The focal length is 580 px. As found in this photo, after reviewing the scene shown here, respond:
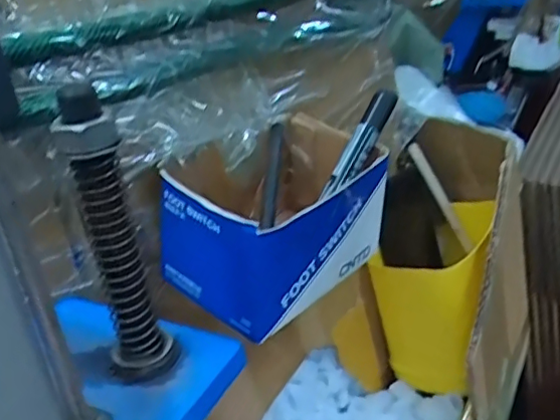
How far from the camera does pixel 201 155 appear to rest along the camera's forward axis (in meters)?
0.342

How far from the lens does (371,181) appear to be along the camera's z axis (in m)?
0.337

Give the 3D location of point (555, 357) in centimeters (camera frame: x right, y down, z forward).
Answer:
(41.9, 22.4, 88.7)

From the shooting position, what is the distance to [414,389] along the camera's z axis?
0.527 m

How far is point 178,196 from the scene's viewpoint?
1.006 feet

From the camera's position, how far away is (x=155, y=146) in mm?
327

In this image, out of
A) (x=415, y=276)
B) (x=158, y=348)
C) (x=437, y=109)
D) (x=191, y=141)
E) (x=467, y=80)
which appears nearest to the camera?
(x=158, y=348)

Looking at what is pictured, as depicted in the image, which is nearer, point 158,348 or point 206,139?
point 158,348

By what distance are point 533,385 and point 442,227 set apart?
1.547 ft

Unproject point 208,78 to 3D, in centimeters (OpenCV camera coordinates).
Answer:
(-4.4, -8.0, 35.7)

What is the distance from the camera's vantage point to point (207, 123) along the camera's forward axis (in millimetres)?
354

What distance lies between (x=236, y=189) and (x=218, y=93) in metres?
0.061

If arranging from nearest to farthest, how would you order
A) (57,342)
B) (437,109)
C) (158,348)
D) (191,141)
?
1. (57,342)
2. (158,348)
3. (191,141)
4. (437,109)

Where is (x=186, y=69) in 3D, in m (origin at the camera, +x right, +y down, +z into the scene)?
(-0.053, -0.079, 0.328)

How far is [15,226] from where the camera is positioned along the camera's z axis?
0.173 metres

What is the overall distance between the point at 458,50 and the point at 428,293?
2.433 ft

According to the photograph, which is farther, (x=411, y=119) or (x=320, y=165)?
(x=411, y=119)

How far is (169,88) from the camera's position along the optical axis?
1.081 ft

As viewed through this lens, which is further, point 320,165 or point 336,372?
point 336,372

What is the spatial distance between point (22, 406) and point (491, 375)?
38.5 cm

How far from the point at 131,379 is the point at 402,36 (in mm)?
852

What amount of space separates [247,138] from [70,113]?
160 mm

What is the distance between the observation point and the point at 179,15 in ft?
1.049
